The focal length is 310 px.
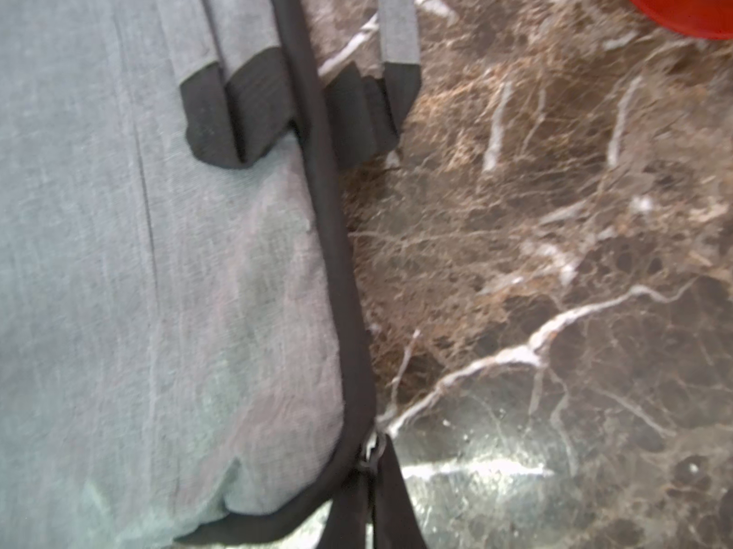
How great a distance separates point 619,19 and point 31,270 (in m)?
0.270

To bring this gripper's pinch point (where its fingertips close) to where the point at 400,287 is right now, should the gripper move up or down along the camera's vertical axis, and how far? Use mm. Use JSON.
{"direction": "up", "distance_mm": 45}

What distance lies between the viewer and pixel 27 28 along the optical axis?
0.421ft

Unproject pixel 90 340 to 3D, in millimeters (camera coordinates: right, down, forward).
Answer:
(-99, 22, 109)

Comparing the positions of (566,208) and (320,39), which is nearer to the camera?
(566,208)

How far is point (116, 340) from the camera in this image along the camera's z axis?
4.26 inches

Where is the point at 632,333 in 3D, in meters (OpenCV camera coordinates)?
(0.116, 0.024, 0.134)

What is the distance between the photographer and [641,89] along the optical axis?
142mm

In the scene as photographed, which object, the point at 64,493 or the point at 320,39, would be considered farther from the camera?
the point at 320,39

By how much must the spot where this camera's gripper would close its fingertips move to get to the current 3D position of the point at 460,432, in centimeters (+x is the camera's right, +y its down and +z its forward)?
(4.2, 1.5, 4.4)

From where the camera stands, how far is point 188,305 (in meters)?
0.106

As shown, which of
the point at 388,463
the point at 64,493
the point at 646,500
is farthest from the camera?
the point at 646,500

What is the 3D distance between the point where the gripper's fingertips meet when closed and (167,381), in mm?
70

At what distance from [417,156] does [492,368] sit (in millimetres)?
100

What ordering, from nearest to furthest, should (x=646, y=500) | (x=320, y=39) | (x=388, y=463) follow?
(x=388, y=463) < (x=646, y=500) < (x=320, y=39)

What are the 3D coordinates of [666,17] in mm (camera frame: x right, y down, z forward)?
(135, -108, 138)

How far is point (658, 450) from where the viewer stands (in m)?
0.129

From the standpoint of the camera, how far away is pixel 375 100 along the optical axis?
0.140 m

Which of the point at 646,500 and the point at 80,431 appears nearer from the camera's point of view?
the point at 80,431

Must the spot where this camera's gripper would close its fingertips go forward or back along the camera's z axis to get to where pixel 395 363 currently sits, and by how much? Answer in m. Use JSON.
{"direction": "forward", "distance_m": 0.049}

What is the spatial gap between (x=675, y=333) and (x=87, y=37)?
0.271 metres

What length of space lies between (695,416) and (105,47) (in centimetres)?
28.1

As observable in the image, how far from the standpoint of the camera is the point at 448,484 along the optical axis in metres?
0.137

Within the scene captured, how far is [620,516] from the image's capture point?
129 millimetres

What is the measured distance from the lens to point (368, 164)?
0.506ft

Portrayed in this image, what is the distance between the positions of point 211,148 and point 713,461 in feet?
0.753

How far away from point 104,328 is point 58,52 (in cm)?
10.9
